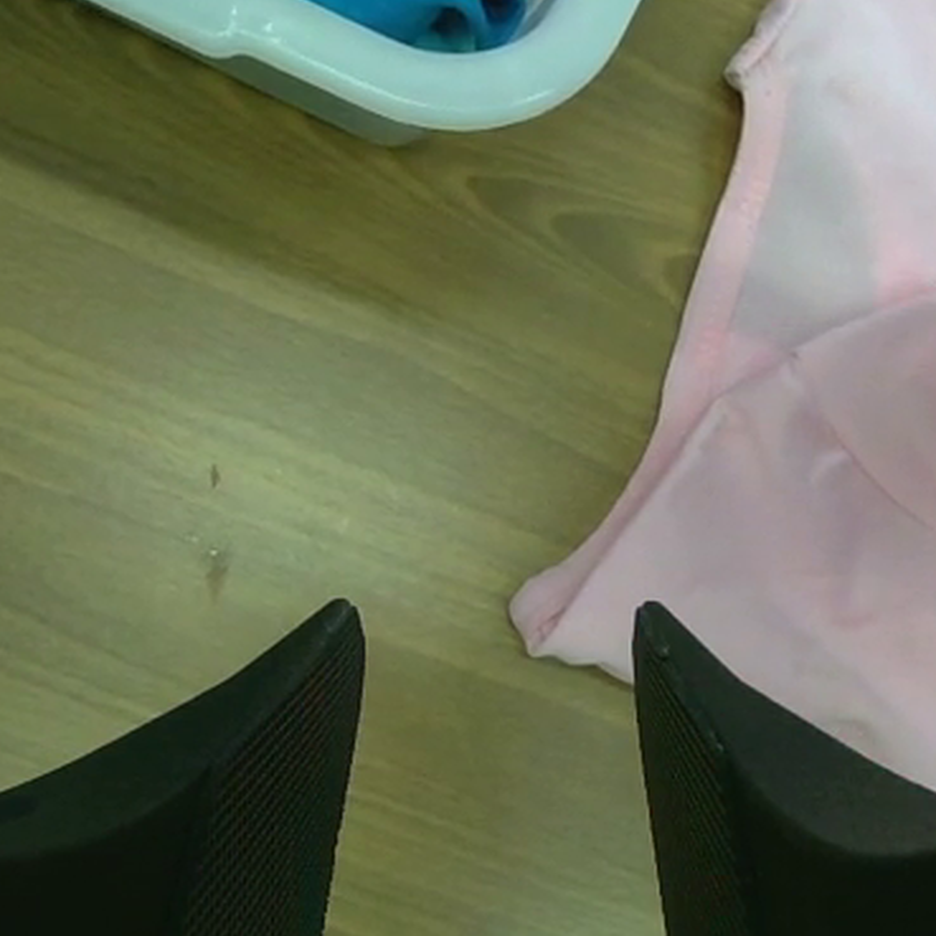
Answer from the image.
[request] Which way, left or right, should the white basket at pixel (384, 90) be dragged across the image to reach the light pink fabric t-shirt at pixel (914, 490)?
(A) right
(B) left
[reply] A
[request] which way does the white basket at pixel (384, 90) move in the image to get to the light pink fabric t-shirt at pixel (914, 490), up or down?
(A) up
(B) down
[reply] B
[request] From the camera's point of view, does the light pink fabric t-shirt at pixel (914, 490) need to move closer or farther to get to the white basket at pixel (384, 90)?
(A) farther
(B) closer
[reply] B
